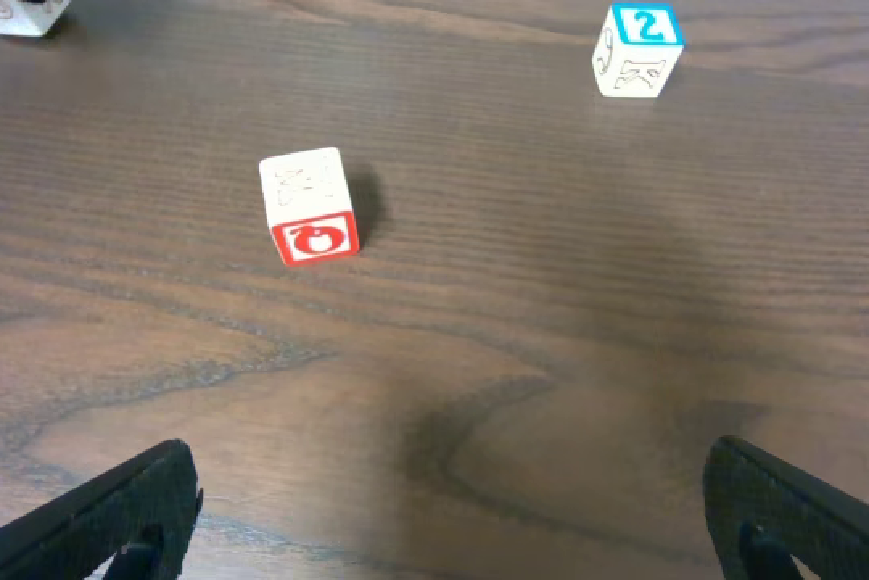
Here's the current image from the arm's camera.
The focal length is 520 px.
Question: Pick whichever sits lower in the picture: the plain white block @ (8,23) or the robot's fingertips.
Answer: The robot's fingertips are lower in the picture.

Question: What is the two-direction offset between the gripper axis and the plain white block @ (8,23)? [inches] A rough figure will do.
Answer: In gripper coordinates, pointing the fingers straight at the plain white block @ (8,23) calls for a shift of 8 in left and 3 in up.

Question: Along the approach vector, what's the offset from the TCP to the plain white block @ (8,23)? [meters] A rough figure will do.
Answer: The remaining forward travel before the fingers are even with the plain white block @ (8,23) is 0.20 m.

